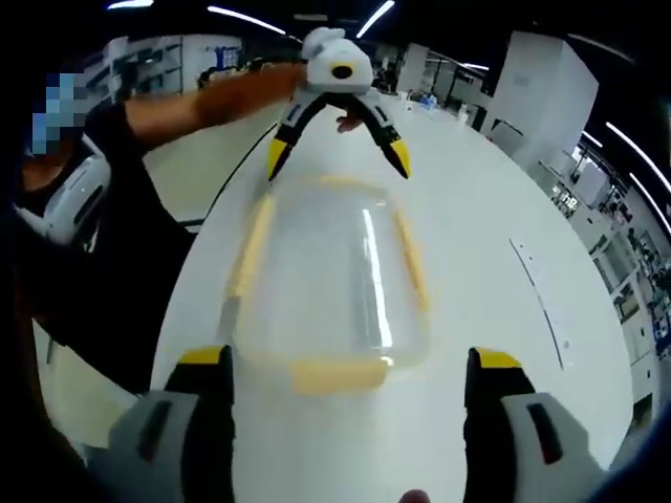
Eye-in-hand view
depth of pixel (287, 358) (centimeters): 19.2
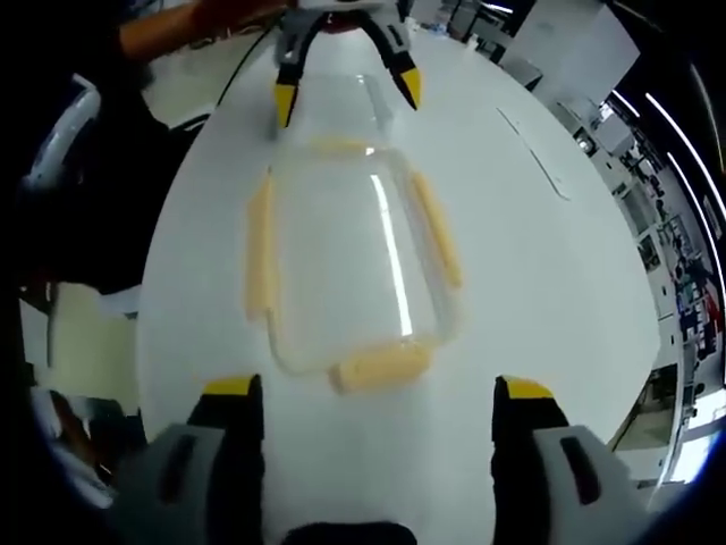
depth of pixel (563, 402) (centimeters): 17.4
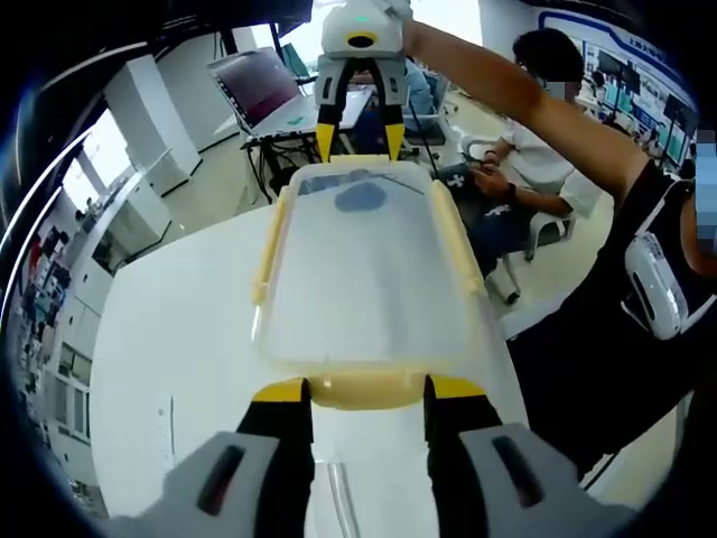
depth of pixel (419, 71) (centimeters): 102.7
